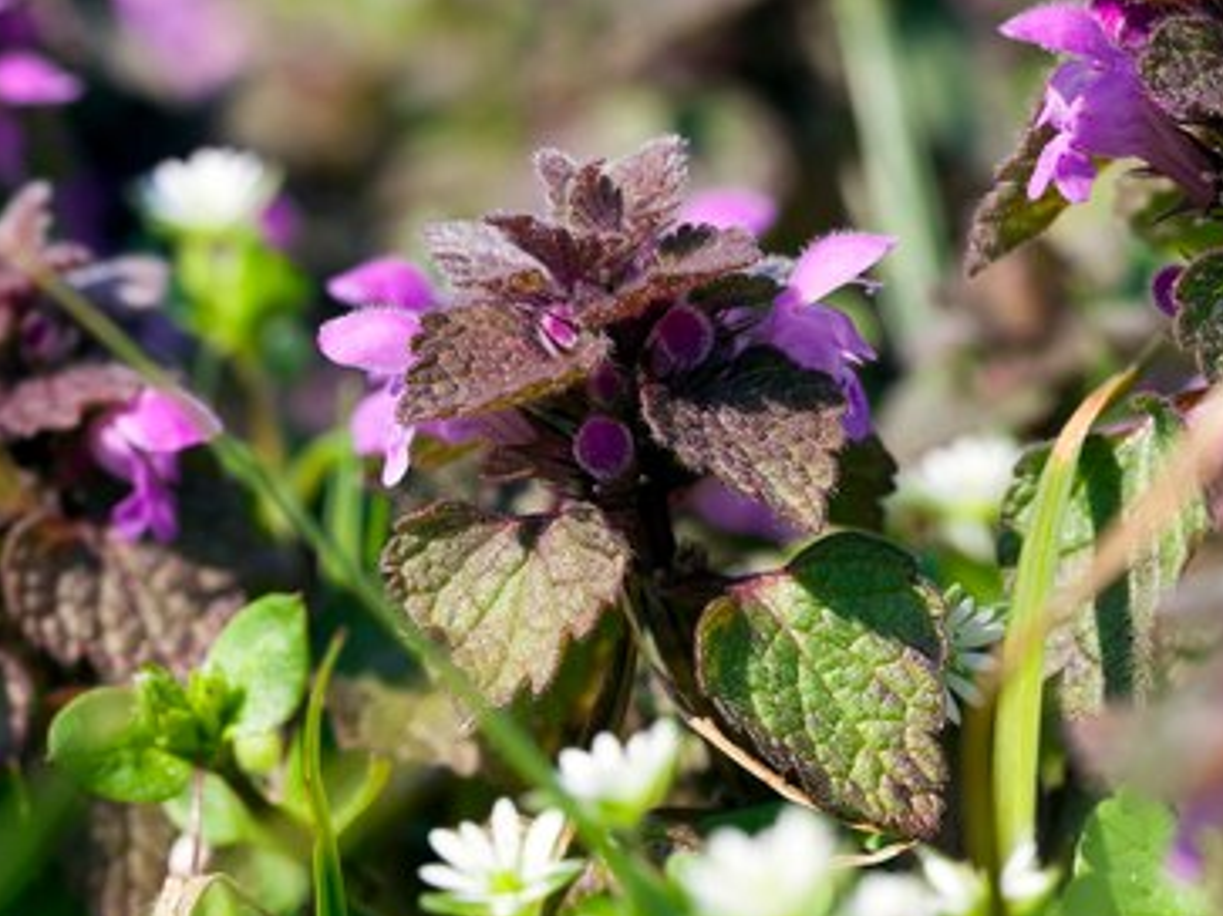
### To pick up the purple dead nettle plant at (624, 463), how wide is it across? Round it.
4 centimetres

### depth of the purple dead nettle plant at (624, 463)
Round it.
19 centimetres

